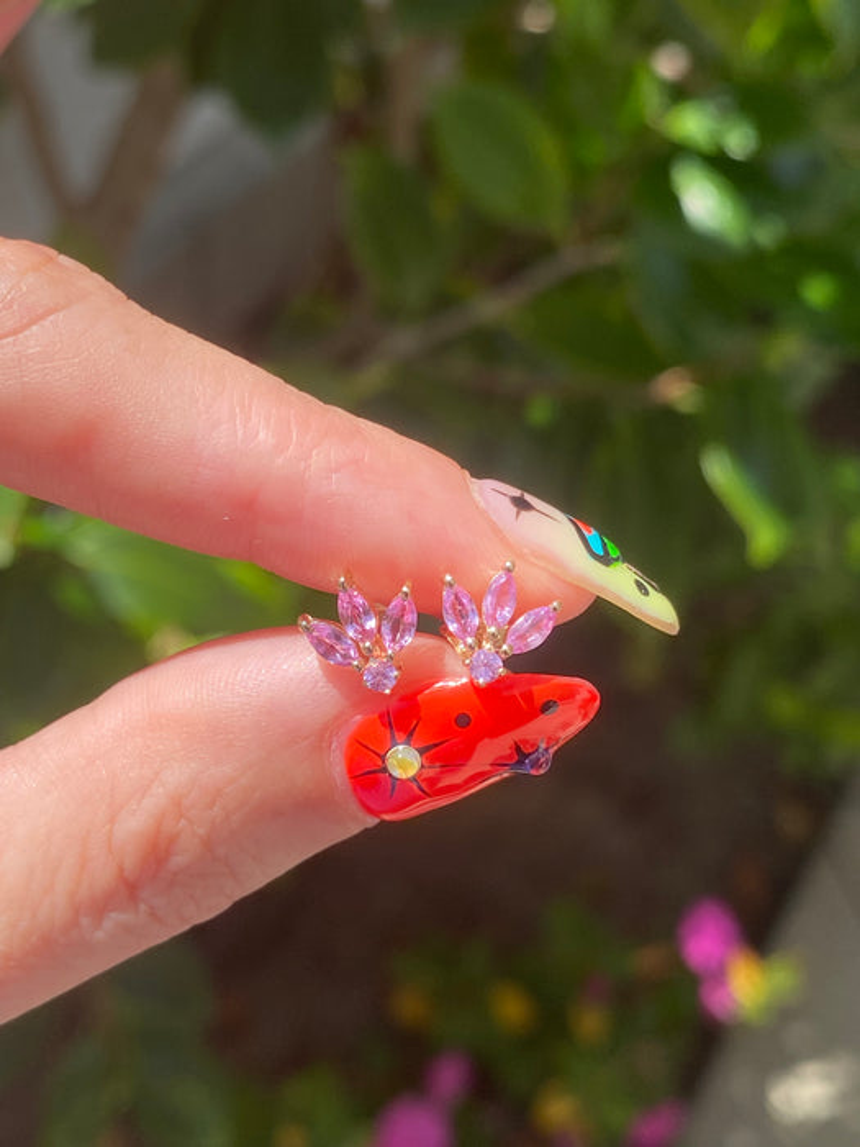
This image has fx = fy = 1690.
(1) Measure longest side of the nude nail near (575, 553).
A. 2.0 centimeters
B. 8.4 centimeters
C. 17.4 centimeters
D. 4.1 centimeters
Solution: A
(2) Measure longest side of the manicured nail near (462, 739). Report lengths in centimetres.
Solution: 2.0 centimeters
(3) What distance separates the pink sapphire stud earring near (492, 625) from the camera?
A. 12.9 centimeters
B. 7.4 centimeters
C. 2.5 centimeters
D. 4.3 centimeters
Solution: A
(4) What is the depth value of the manicured nail near (462, 739)?
A. 8.9 centimeters
B. 13.0 centimeters
Solution: B
